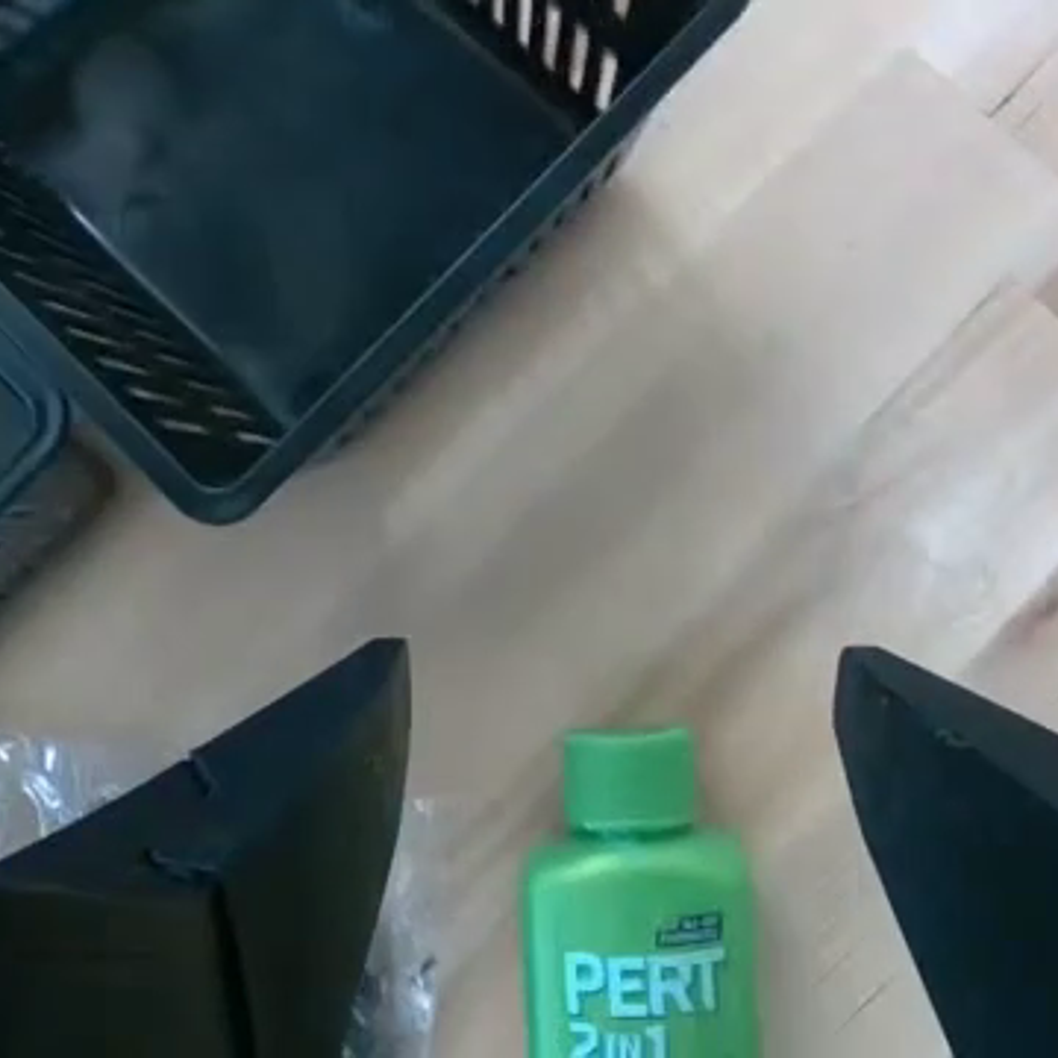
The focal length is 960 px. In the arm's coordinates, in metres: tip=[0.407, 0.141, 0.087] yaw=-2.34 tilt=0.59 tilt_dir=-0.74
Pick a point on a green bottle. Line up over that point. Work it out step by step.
Green bottle: pixel (636, 891)
Going straight down, the gripper lands at: (603, 723)
Error right in the image: about 0.005 m
Error up in the image: about -0.026 m
Image right, in the arm's axes = (cos(yaw), sin(yaw)) = (cos(-2.34), sin(-2.34)) = (-0.696, -0.718)
Image up, in the arm's axes = (-sin(yaw), cos(yaw)) = (0.718, -0.696)
Move = error right * image right + error up * image up = 0.005 * (-0.696, -0.718) + (-0.026) * (0.718, -0.696) = (-0.022, 0.015) m
Goal = tip + move = (0.407, 0.141) + (-0.022, 0.015) = (0.385, 0.156) m
Length of the move = sqrt((-0.022)^2 + 0.015^2) = 0.027 m
Lined up before moving (within 0.02 m)? 0.027 >= 0.02, so no
